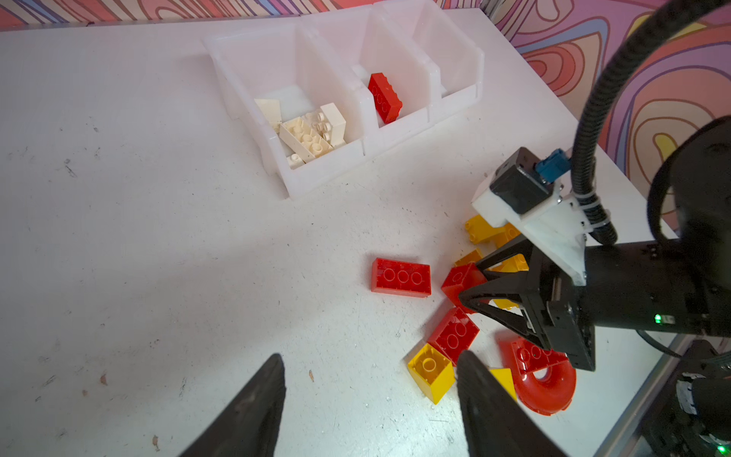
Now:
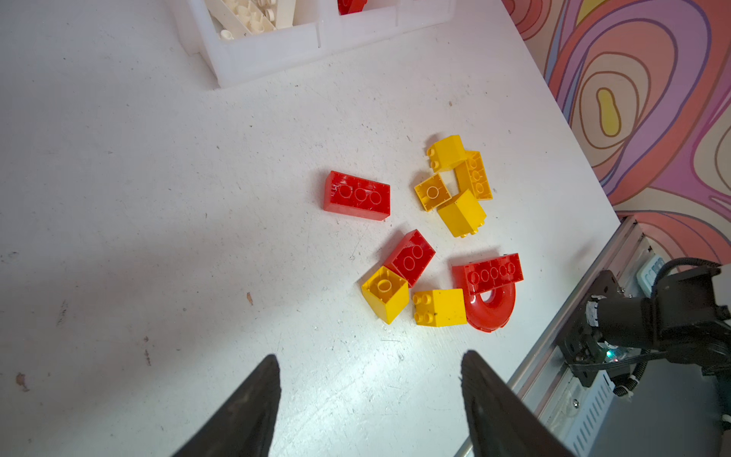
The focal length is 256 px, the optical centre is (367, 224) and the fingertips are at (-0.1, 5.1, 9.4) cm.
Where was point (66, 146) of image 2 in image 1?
[190, 257]
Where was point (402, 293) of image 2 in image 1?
[447, 373]
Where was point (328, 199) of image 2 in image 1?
[374, 282]
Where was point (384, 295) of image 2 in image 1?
[429, 375]
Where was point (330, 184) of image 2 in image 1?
[376, 270]
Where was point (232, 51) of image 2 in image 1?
[299, 175]
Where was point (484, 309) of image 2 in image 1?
[539, 389]
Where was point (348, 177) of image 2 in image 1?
[391, 262]
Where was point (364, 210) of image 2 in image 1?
[407, 290]
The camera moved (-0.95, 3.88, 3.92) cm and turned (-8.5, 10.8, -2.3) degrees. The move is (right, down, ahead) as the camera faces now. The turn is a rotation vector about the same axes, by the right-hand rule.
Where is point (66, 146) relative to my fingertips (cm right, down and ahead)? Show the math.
Same point in image 1: (190, 257)
Lens distortion: small, but non-square pixels can throw off triangulation
Depth ≈ 18.1 cm
Right of the camera ≈ -21.4 cm
Down from the camera ≈ -5.2 cm
From the fingertips = (right, down, depth) - fingertips = (-21.4, -5.2, 18.1) - (-0.1, 5.1, 9.4) = (-21.3, -10.3, 8.7) cm
Would the fingertips close on that exact spot? no
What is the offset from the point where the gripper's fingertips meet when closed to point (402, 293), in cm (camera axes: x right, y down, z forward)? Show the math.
Same point in image 1: (447, 373)
Lens distortion: small, but non-square pixels can throw off triangulation
Depth ≈ 23.5 cm
Right of the camera ≈ 3.2 cm
Down from the camera ≈ 5.9 cm
From the fingertips = (right, down, depth) - fingertips = (3.2, 5.9, 23.5) - (-0.1, 5.1, 9.4) = (3.3, 0.8, 14.1) cm
Would the fingertips close on that exact spot? no
